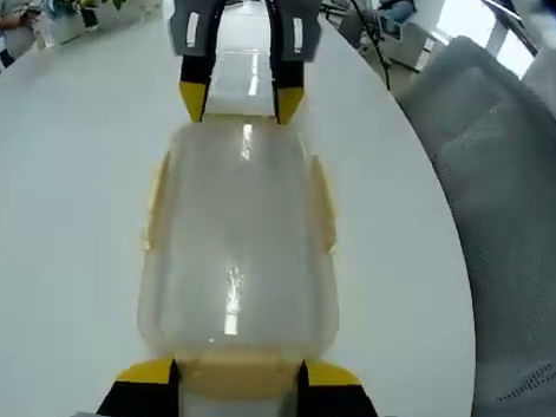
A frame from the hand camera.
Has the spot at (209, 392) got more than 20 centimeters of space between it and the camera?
no

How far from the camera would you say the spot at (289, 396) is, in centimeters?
Close to 10.7 centimeters.

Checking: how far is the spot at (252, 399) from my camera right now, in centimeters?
Depth: 10.2 centimeters.

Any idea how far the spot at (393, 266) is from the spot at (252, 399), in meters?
0.128 meters or so.

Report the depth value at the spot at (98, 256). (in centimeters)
Somewhere near 13.1 centimeters.

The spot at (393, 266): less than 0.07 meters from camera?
no

